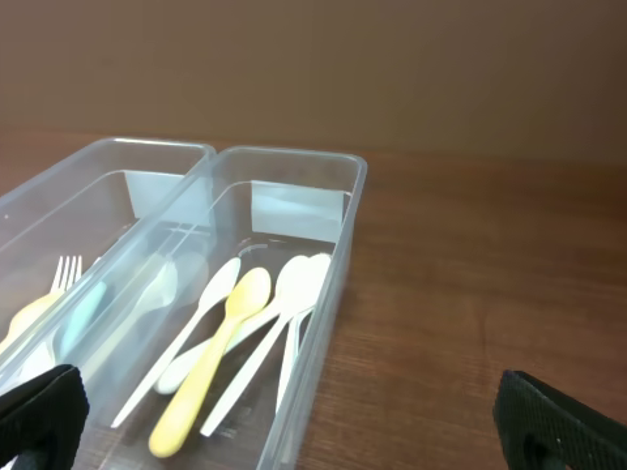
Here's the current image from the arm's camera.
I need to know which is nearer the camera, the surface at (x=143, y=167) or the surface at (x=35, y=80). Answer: the surface at (x=143, y=167)
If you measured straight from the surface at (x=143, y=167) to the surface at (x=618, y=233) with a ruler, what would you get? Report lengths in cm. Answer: around 47.9 centimetres
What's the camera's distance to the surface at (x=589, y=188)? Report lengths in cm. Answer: around 51.2 centimetres
